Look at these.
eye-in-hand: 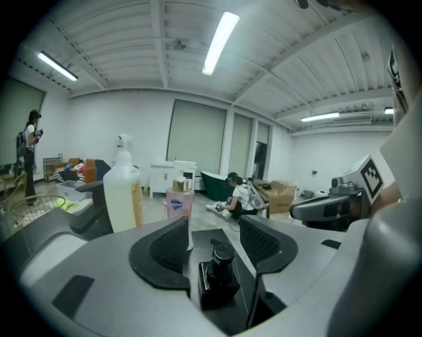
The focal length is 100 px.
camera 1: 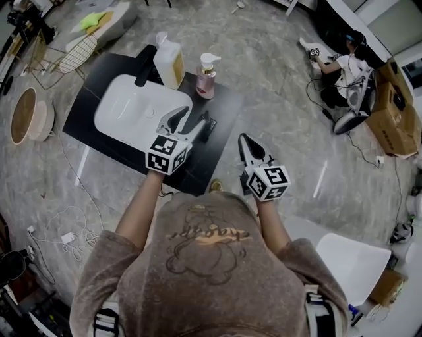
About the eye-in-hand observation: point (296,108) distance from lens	2.26 metres.
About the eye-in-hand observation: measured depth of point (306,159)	3.17 metres.
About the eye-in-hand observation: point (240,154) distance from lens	3.25 metres.
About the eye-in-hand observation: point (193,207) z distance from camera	1.93 metres.
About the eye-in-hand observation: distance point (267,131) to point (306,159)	1.98 metres.
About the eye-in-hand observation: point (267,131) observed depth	3.50 metres.
